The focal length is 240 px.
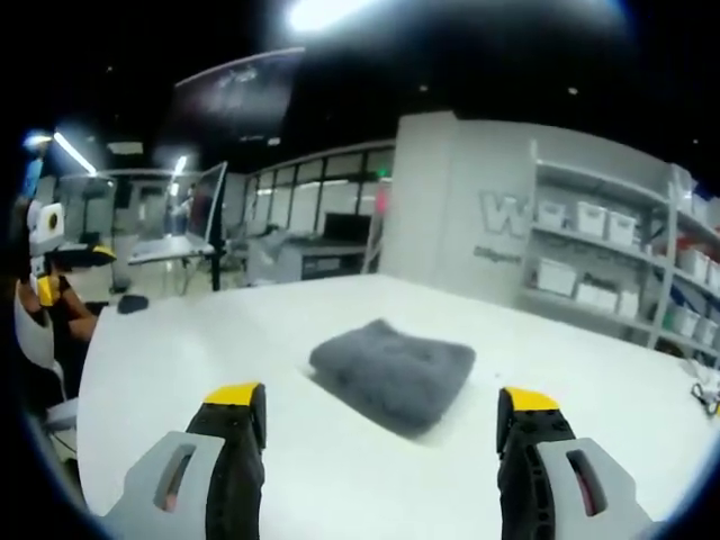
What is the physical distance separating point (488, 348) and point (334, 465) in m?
0.432

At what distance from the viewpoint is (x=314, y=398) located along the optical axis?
277 millimetres

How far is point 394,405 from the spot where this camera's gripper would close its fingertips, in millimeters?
138

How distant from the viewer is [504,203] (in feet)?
7.190

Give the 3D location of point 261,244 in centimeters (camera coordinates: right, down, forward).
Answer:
(-124.1, -39.1, 241.0)

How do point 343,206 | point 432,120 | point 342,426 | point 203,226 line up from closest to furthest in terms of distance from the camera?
point 342,426 → point 203,226 → point 432,120 → point 343,206

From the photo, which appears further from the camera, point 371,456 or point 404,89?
point 404,89

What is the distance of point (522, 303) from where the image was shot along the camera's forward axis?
2.141m

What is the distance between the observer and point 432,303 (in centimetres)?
79.5

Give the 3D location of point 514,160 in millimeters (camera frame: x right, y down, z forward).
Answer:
(1540, -1316, 2054)

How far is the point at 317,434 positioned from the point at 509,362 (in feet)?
1.301

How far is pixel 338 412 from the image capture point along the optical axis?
0.260 metres

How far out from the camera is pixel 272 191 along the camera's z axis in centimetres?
511.0

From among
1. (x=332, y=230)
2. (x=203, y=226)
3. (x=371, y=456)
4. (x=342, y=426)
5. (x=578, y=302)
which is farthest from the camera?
(x=332, y=230)

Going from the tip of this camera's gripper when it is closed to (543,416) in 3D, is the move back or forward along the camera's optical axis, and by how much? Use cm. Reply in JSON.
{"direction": "back", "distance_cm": 6.1}

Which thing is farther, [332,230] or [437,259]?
[332,230]

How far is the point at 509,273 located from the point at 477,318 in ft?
6.308

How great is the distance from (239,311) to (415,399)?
44.7cm

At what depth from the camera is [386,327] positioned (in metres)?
0.402

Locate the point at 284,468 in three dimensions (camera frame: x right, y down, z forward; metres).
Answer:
(-0.085, 0.178, 0.162)

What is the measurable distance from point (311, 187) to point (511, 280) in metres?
4.034

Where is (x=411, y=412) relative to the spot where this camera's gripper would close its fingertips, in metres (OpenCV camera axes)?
(0.029, 0.088, 0.102)

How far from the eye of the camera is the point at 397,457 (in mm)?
199

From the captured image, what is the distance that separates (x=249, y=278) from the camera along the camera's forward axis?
2.634 metres

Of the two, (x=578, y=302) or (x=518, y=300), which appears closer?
(x=578, y=302)

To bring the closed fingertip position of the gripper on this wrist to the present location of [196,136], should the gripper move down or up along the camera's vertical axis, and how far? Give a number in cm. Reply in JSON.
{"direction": "up", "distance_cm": 50.3}

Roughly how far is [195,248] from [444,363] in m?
0.654
